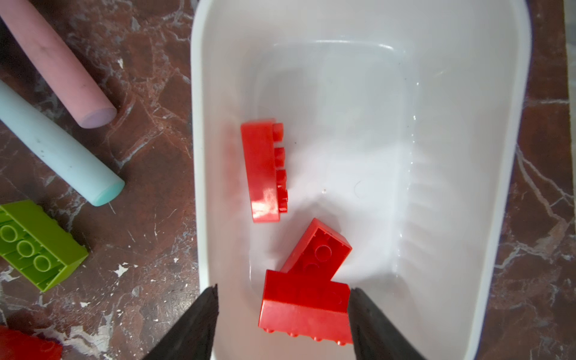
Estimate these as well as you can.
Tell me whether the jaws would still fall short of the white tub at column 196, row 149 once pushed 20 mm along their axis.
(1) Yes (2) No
(1)
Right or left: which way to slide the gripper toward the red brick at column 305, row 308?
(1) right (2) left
(1)
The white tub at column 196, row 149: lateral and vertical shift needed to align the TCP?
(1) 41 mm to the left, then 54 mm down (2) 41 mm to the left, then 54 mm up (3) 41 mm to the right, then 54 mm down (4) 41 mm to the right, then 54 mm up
(2)
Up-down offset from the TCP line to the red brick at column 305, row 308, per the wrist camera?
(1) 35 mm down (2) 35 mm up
(1)
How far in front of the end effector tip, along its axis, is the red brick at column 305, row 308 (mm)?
17 mm
